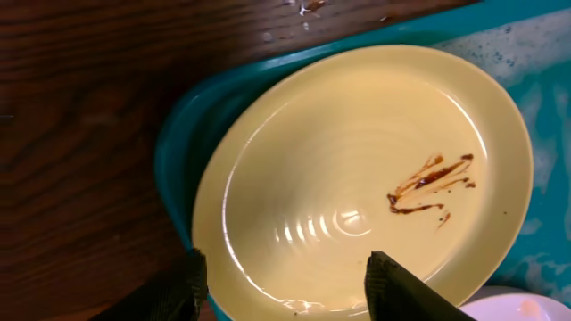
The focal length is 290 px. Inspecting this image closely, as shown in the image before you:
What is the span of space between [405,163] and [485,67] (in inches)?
2.69

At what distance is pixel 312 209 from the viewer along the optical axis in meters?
0.173

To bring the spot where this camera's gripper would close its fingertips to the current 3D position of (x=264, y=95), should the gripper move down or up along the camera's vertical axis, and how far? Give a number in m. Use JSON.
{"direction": "up", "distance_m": 0.065}

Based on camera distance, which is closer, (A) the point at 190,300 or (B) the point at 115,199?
(A) the point at 190,300

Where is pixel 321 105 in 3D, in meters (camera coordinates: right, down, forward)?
(0.018, -0.029, 0.150)

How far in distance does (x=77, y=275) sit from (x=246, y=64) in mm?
151

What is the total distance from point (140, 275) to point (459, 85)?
21.1 centimetres

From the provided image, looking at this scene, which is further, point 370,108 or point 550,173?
point 550,173

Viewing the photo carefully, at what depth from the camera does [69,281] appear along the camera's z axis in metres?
0.163

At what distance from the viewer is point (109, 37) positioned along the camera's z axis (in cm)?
12.3

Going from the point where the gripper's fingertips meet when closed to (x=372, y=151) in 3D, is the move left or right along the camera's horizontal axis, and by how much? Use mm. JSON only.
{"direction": "right", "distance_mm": 50}

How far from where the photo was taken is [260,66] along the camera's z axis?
138 millimetres

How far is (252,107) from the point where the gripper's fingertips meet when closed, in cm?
7.6

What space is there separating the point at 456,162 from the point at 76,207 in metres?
0.217

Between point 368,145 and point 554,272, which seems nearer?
point 368,145

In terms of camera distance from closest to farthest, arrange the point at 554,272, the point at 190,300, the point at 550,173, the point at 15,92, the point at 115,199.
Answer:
1. the point at 190,300
2. the point at 15,92
3. the point at 115,199
4. the point at 550,173
5. the point at 554,272

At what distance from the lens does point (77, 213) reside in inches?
5.89

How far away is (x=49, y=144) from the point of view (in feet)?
0.443

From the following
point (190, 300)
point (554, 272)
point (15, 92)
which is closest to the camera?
point (190, 300)

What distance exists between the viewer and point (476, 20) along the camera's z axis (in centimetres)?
14.8

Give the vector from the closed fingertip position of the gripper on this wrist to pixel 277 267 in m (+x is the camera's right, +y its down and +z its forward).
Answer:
(-0.005, 0.033, 0.088)

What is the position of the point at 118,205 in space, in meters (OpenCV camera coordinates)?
(-0.089, 0.023, 0.152)

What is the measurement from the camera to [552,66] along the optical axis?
165mm

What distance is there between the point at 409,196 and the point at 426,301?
130 mm

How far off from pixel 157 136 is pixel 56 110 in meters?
0.044

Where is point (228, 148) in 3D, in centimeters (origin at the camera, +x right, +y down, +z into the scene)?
(-2.9, -0.6, 14.6)

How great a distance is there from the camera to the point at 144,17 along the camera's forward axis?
0.123 m
